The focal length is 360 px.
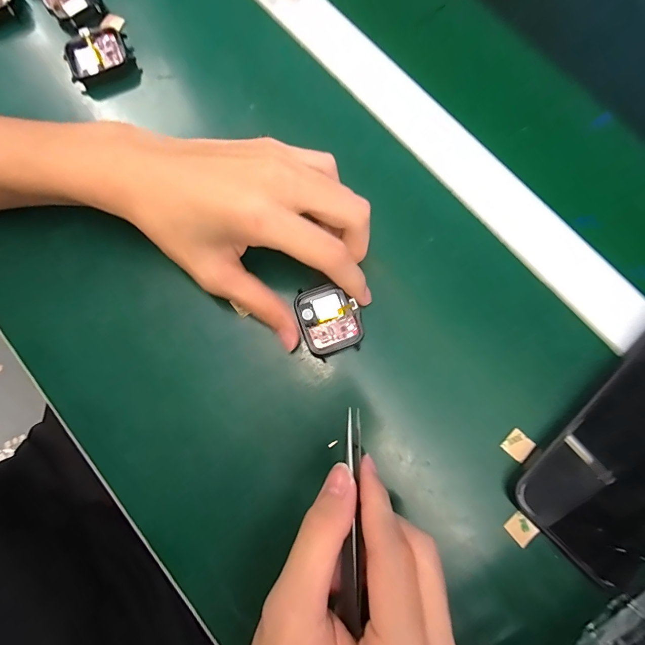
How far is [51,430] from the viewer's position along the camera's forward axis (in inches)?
15.94

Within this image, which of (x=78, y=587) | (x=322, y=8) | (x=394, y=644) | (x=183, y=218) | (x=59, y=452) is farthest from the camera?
(x=59, y=452)

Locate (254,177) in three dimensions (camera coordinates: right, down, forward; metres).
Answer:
(-0.035, -0.074, 0.185)

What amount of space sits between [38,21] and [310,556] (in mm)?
439

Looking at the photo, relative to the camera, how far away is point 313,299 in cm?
23.5

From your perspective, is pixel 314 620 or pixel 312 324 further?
pixel 312 324

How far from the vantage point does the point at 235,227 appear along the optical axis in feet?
0.610

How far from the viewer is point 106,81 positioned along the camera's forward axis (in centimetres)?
27.5

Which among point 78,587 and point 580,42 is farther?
point 580,42

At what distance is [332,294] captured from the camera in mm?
236

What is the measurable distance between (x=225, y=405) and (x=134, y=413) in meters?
0.063

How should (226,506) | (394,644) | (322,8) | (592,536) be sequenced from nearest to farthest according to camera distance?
1. (394,644)
2. (226,506)
3. (592,536)
4. (322,8)

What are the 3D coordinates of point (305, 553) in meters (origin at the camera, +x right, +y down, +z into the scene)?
(-0.008, 0.106, 0.166)

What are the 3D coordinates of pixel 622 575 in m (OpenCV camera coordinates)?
(0.174, 0.147, 0.210)

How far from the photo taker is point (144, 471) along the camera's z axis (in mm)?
233

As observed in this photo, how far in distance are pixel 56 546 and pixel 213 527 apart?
228 millimetres

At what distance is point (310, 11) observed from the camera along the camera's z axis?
28.6 centimetres

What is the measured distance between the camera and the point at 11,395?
3.196 ft

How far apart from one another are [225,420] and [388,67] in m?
0.281

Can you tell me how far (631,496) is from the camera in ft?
0.831

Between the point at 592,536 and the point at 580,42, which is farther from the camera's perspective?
the point at 580,42

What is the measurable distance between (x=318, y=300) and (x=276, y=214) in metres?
0.069

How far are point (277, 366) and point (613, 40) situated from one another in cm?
168.0
